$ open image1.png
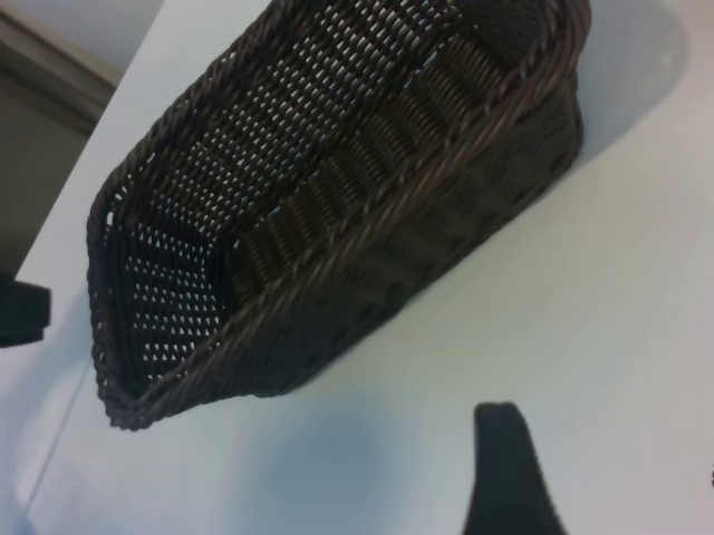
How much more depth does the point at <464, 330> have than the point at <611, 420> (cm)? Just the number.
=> 6
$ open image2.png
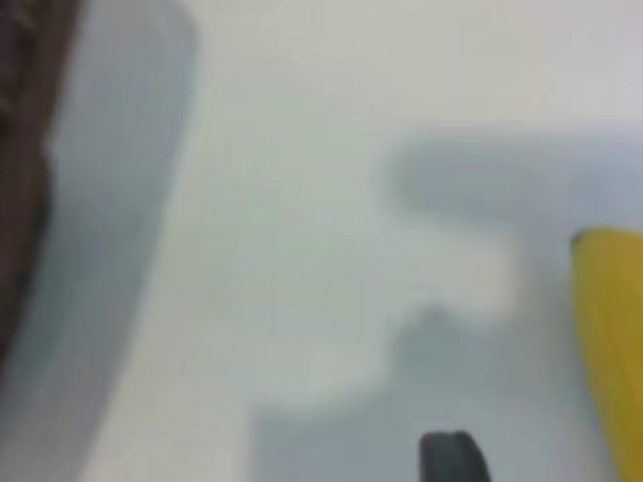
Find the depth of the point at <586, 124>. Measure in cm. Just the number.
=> 32
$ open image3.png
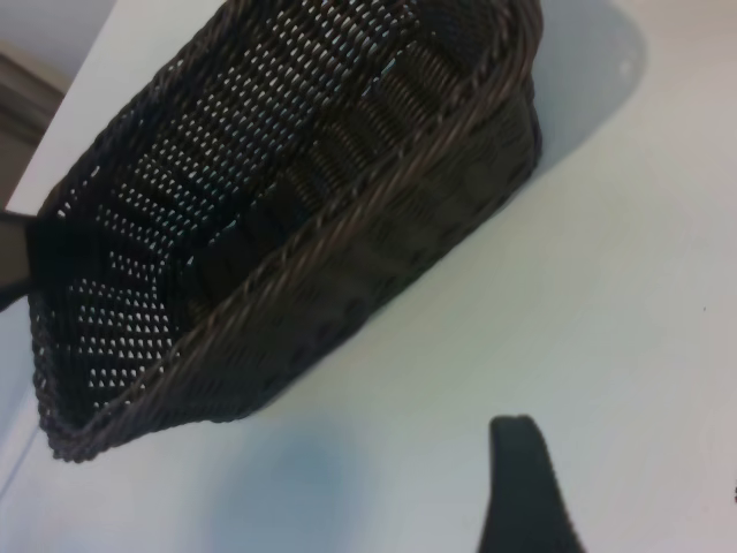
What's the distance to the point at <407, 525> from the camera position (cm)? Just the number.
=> 26
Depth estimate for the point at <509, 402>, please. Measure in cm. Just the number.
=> 26
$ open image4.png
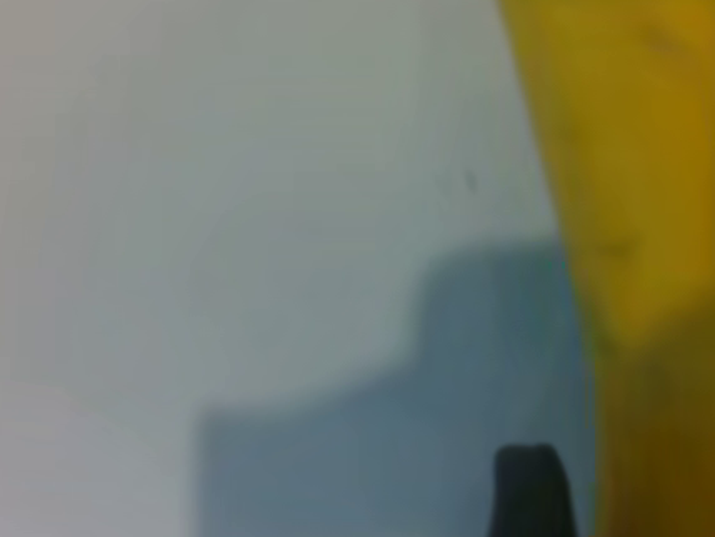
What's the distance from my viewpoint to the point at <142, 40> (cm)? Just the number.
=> 16
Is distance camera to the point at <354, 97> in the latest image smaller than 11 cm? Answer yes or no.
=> no
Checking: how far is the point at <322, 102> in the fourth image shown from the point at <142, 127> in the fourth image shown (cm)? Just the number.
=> 3
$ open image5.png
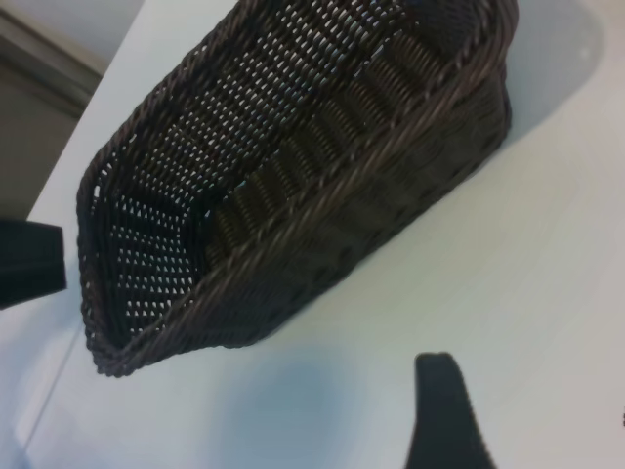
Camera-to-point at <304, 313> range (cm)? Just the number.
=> 33
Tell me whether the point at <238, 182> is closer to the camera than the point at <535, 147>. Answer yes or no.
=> no
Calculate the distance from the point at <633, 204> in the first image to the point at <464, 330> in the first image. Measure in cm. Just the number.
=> 10
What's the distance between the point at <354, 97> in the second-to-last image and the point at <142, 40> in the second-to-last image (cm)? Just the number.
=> 4
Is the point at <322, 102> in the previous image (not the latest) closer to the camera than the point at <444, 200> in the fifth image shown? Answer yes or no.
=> yes
